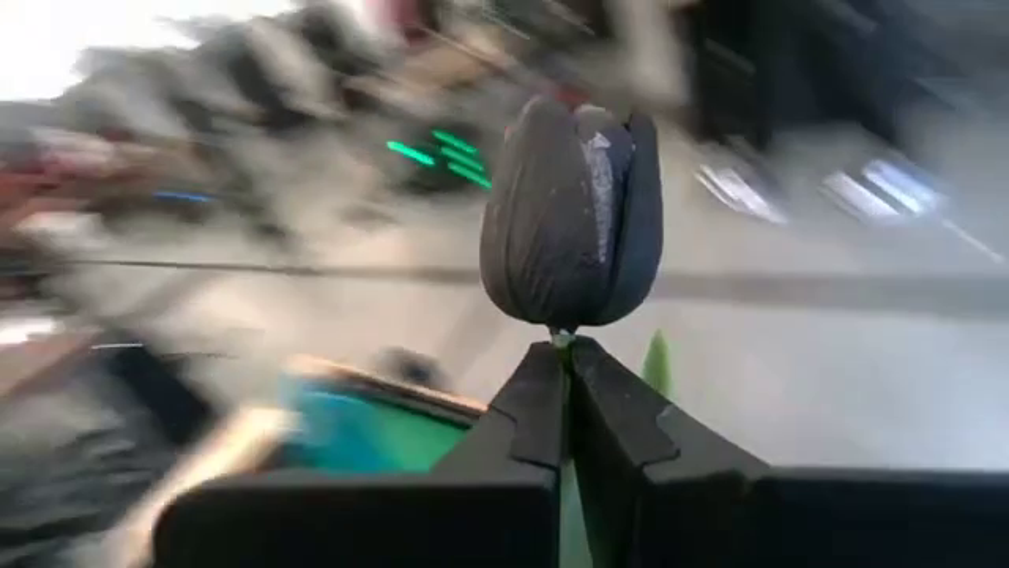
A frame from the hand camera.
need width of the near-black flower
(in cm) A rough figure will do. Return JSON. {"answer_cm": 4}
